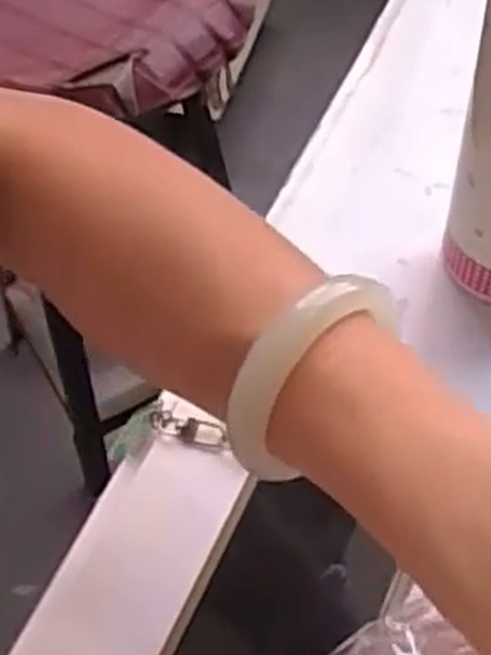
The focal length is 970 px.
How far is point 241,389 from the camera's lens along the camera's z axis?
0.29m

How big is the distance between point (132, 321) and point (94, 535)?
0.531 feet

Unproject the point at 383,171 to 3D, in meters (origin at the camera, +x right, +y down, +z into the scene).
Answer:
(0.078, -0.088, 0.551)

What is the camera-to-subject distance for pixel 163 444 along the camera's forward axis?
454 mm

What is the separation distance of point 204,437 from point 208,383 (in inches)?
6.31

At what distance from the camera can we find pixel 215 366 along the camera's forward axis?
0.953 ft

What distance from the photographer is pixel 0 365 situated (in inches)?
55.51

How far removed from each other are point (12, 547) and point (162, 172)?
108.7 cm

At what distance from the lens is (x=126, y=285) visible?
1.000ft

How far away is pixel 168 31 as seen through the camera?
866 millimetres

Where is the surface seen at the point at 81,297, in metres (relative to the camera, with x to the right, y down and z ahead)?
(-0.053, -0.010, 0.321)

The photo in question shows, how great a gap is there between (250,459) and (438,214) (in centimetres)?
27.7

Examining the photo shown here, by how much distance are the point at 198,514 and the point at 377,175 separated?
228mm

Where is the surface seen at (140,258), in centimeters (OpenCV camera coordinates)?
(-3.2, -2.1, 29.9)

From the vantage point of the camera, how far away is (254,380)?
0.28 m

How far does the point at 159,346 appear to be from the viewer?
304 mm

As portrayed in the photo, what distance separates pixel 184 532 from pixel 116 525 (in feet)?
0.10

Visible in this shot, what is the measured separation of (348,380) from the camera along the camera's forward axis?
26.4 centimetres
